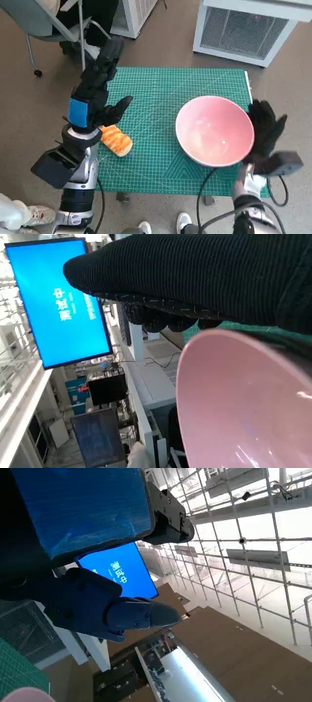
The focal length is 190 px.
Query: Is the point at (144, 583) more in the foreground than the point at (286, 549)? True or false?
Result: True
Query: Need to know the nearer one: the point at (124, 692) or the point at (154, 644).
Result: The point at (124, 692)
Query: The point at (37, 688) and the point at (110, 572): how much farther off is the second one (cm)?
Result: 64.8 centimetres
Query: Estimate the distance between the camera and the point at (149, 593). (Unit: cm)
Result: 117.5 centimetres
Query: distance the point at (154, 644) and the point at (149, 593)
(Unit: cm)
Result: 179.3 centimetres
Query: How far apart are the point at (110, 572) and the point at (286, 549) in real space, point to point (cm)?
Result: 259.2 centimetres
